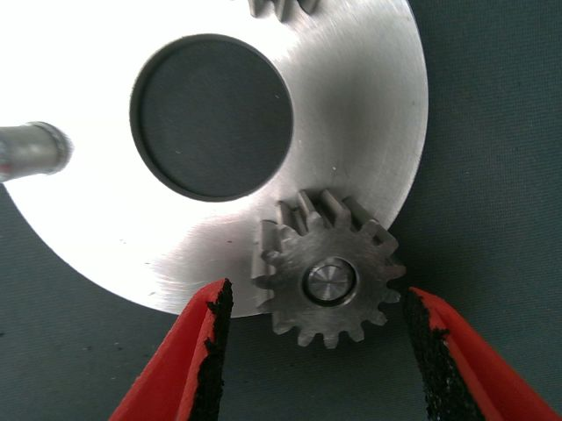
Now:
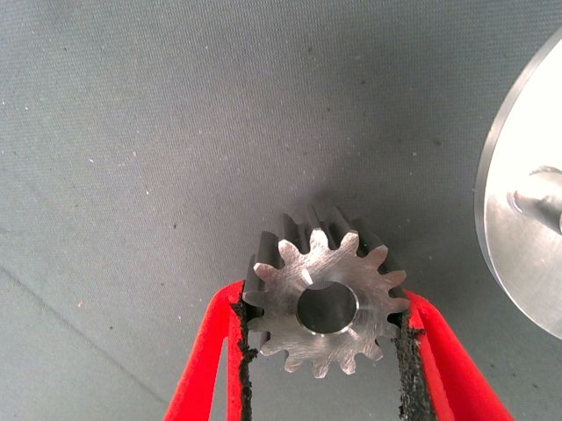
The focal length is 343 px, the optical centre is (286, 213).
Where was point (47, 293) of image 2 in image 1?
out of view
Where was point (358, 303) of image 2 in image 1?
moved
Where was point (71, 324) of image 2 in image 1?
out of view
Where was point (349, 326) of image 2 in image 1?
moved
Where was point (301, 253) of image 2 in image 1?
moved
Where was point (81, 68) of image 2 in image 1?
out of view
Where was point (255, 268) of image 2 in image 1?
on the gripper
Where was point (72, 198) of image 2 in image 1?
out of view
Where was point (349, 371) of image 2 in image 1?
on the gripper
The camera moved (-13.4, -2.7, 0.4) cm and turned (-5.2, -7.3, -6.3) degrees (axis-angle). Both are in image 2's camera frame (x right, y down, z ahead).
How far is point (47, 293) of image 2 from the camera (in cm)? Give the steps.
In image 1: out of view, so can't triangulate
Estimated depth ≈ 14.5 cm
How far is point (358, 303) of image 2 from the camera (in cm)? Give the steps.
In image 1: it moved, so can't triangulate
Estimated depth ≈ 8.4 cm
